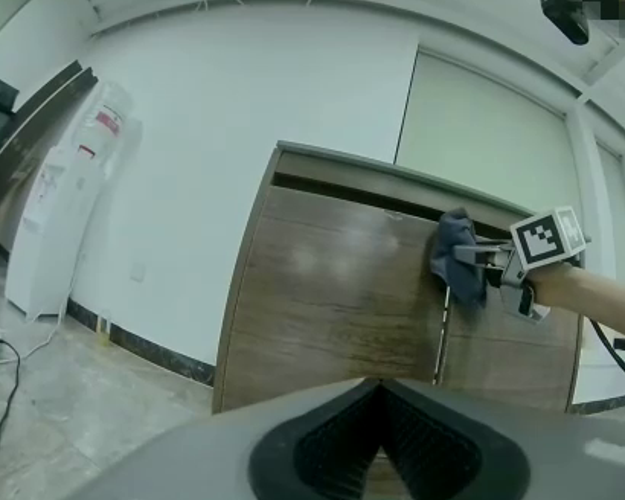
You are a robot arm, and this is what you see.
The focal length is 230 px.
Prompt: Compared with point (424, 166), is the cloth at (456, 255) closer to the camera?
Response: Yes.

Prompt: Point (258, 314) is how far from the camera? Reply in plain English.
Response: About 37.9 centimeters.

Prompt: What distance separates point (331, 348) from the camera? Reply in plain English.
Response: It's about 35.5 centimeters away.

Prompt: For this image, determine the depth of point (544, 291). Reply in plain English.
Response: 19.9 centimeters from the camera.

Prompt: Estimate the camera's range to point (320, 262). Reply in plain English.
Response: It's roughly 38.8 centimeters from the lens.

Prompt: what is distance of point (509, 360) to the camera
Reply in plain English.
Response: 30.1 centimeters or so.

